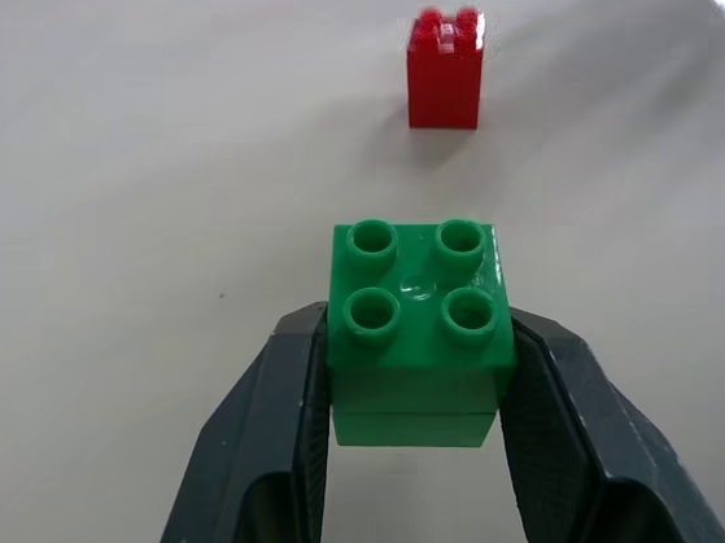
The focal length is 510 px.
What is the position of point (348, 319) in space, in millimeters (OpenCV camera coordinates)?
(-2, 8, 83)

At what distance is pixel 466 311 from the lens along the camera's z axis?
8.7cm

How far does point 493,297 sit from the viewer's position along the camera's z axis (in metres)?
0.089

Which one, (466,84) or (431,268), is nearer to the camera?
(431,268)

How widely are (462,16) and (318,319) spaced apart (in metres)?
0.199

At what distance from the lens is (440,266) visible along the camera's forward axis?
0.305 feet

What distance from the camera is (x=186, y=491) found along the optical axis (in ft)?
0.199

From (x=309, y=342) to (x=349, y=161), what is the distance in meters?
0.176

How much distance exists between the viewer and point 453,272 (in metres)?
0.092

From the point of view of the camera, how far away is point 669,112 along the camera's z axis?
238mm

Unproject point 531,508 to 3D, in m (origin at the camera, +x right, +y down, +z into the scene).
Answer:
(0.025, 0.036, 0.074)

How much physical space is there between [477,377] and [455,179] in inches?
6.08

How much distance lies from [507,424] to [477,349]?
0.63 inches

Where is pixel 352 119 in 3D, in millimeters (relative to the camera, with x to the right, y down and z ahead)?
(-5, -78, 267)

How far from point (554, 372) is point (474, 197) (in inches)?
5.97

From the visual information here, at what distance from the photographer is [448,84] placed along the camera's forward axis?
0.769 ft

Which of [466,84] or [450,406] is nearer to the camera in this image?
[450,406]

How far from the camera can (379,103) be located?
0.274 meters

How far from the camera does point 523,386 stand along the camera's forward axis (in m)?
0.080
